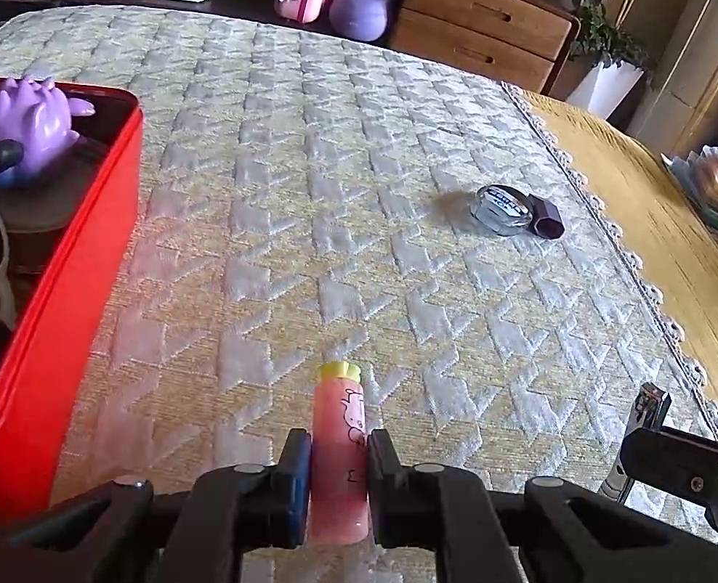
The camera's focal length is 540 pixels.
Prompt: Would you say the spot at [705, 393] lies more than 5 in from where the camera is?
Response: Yes.

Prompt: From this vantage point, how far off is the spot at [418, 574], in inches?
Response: 7 in.

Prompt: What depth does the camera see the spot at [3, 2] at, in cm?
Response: 150 cm.

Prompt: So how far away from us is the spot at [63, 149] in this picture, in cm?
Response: 19 cm.

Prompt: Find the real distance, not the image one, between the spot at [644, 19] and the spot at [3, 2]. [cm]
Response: 229 cm.

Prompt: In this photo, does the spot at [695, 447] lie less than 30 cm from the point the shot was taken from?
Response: Yes.

